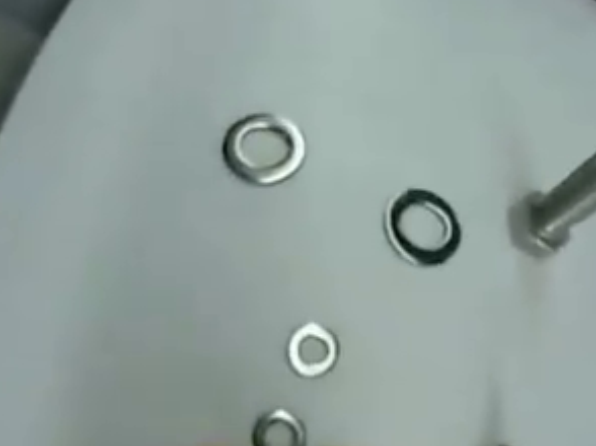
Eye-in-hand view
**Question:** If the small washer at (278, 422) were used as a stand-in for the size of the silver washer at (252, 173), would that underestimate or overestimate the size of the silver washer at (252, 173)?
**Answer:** underestimate

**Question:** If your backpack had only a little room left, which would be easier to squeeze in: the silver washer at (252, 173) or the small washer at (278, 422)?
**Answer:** the small washer

